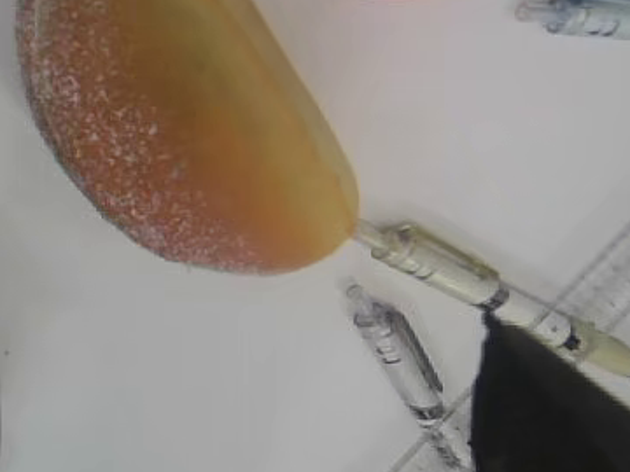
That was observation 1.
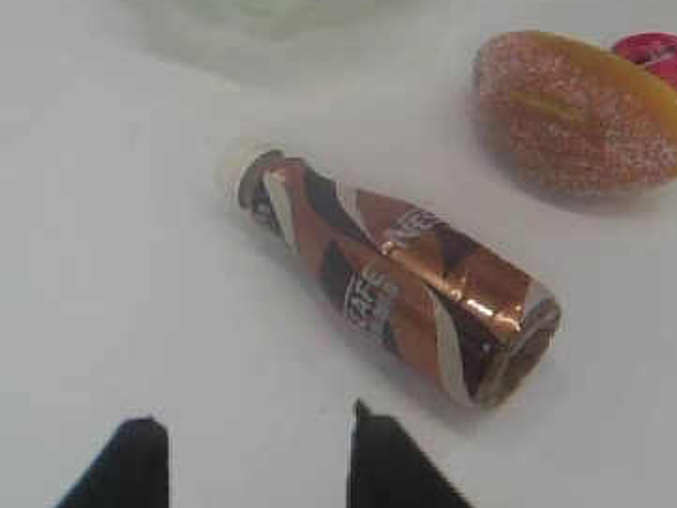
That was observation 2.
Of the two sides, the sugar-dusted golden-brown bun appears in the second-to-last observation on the left.
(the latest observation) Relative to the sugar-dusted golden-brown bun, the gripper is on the left.
